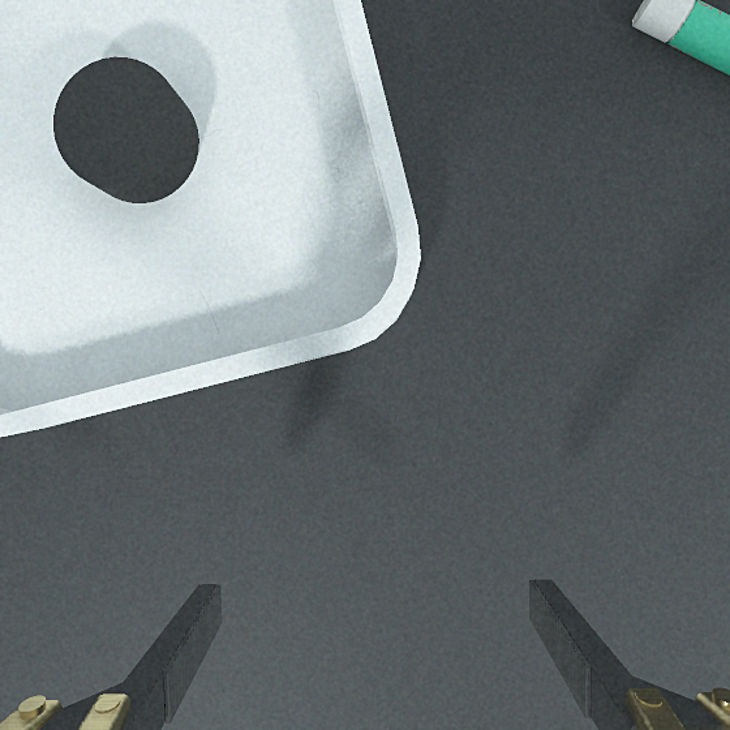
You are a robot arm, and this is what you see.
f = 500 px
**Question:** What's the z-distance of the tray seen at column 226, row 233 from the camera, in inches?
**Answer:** 7.5 inches.

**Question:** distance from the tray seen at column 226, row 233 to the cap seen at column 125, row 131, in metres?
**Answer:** 0.047 metres.

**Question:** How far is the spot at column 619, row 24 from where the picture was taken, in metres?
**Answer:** 0.187 metres.

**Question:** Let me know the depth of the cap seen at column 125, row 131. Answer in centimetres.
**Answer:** 17.5 centimetres.

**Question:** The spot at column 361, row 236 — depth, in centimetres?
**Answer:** 18.9 centimetres.

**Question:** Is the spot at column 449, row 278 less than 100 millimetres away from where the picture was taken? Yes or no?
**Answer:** No.

